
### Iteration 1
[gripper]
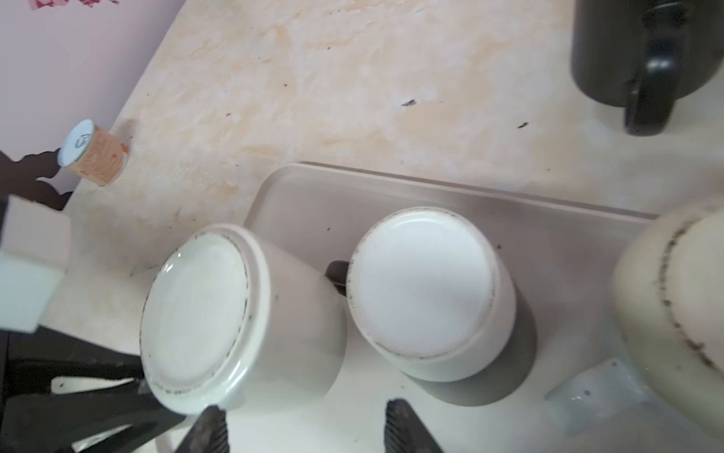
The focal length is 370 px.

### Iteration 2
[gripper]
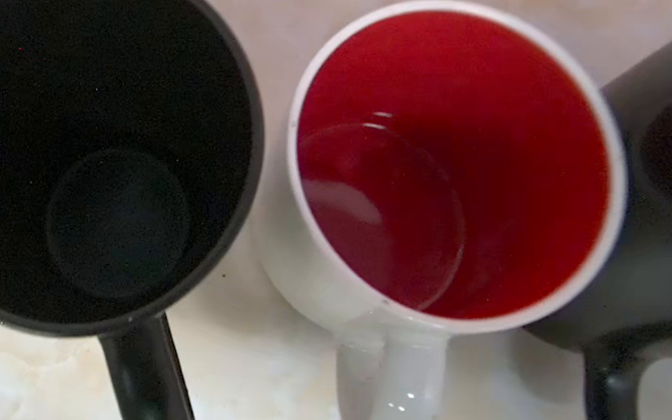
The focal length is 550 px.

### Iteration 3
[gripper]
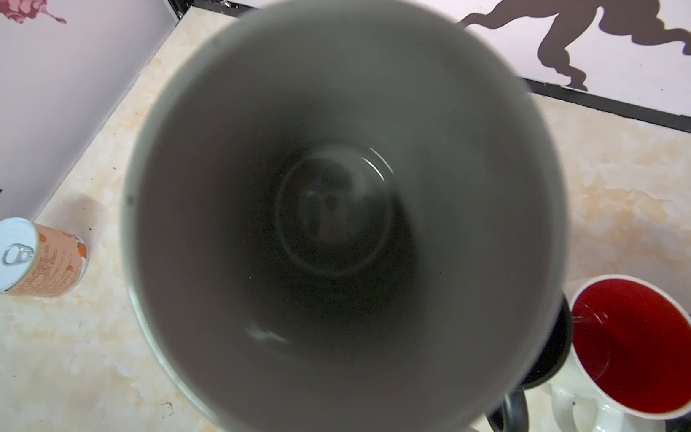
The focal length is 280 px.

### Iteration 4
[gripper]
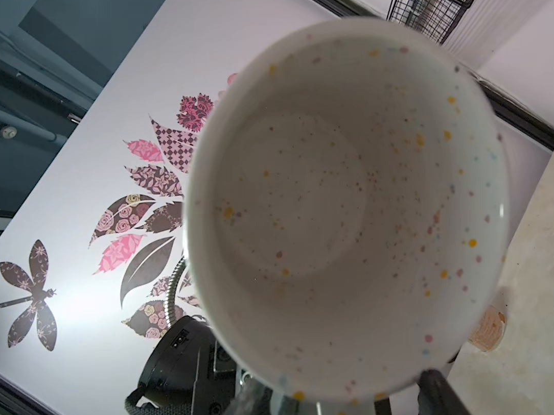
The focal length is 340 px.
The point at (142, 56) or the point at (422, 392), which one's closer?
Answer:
the point at (422, 392)
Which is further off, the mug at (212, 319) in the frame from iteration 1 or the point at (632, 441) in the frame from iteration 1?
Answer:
the point at (632, 441) in the frame from iteration 1
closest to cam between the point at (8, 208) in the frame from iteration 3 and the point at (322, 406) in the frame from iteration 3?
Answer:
the point at (322, 406) in the frame from iteration 3
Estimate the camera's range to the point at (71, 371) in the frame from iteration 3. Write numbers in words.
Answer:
twenty-nine centimetres
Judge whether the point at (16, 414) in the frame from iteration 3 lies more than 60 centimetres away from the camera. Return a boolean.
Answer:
false
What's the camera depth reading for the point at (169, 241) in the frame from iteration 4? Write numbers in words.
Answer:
eighty-one centimetres
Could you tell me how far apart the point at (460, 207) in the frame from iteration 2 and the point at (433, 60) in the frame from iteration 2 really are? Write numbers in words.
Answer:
six centimetres
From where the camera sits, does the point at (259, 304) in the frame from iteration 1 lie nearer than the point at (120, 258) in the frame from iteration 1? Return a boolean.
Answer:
true
